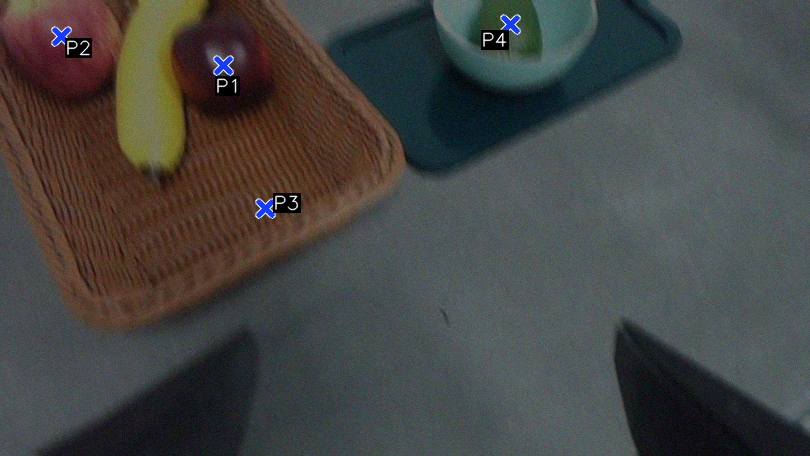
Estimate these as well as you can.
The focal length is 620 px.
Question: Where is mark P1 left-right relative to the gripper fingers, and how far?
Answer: Left by 14.0 cm.

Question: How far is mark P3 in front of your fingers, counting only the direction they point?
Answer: 27.4 cm.

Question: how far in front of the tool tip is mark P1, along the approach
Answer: 30.4 cm.

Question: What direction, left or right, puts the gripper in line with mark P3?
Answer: Left.

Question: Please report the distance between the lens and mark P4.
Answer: 46.1 cm.

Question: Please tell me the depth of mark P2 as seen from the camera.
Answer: 40.4 cm.

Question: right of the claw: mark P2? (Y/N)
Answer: N.

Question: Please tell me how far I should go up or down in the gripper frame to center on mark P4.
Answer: Up by 2.6 cm.

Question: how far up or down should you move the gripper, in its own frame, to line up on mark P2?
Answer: Up by 2.4 cm.

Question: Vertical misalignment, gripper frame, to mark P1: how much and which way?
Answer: Up by 0.6 cm.

